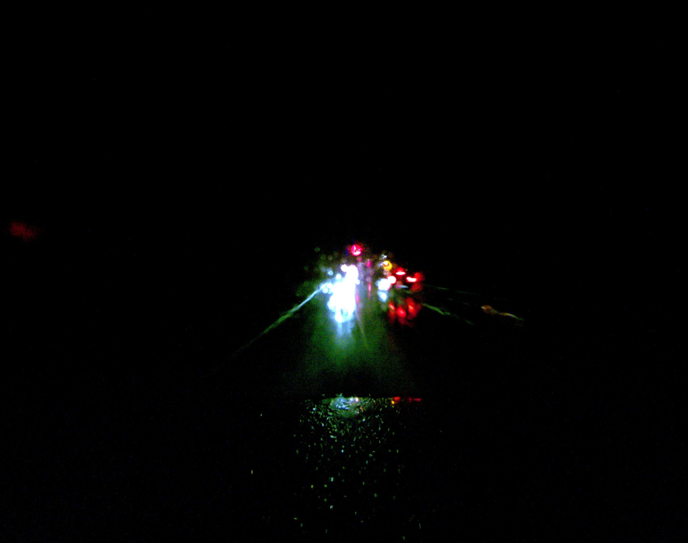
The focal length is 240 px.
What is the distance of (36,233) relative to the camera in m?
4.56

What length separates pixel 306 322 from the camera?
7870 millimetres

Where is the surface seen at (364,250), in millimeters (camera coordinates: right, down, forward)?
(5641, -6795, 69641)

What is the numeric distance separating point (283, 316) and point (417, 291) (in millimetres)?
8673

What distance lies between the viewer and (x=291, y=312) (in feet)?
30.8

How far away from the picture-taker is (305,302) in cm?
1224

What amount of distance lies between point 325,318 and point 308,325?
1062mm

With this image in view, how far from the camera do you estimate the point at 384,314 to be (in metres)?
8.84

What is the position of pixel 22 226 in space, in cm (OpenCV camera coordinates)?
(-604, -89, 452)

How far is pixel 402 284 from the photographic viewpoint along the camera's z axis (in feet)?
47.4

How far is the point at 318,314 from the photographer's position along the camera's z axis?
9.33m

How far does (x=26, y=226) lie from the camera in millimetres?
4267

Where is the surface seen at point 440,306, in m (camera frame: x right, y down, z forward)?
(4.09, 1.38, 10.38)

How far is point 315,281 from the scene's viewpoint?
3135cm
